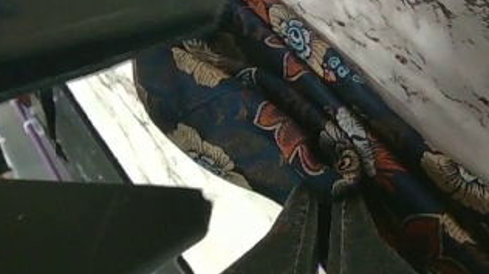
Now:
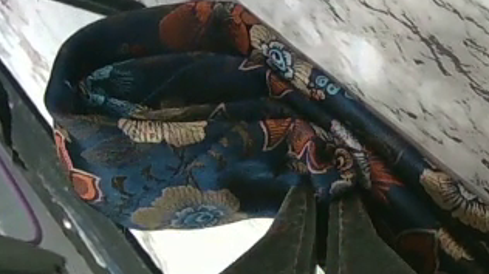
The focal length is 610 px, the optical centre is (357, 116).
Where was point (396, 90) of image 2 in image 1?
[328, 1]
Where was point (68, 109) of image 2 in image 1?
moved
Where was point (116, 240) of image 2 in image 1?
hidden
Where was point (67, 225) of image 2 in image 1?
hidden
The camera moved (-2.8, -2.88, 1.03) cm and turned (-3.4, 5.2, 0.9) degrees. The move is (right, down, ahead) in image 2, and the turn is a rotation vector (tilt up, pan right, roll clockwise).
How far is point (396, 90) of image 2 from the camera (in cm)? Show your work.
Match in image 1: (328, 1)
Lens distortion: small
Corrected for the turn = (328, 1) rotated by (3.4, -5.2, -0.9) degrees = (269, -37)
Parallax in x = 269 - 396 = -127 px
Pixels from centre = 269 - 357 = -88 px
Depth = (focal length * move right - pixels from centre * move ahead) / parallax = (610 * (-2.8) - (-88) * 1.03) / (-127) = (-1708 - (-90.64)) / (-127) = -1617.36 / (-127) = 12.7 cm
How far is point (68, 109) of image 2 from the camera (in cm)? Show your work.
Match in image 1: it moved, so can't triangulate
Depth by eye ~ 12.9 cm
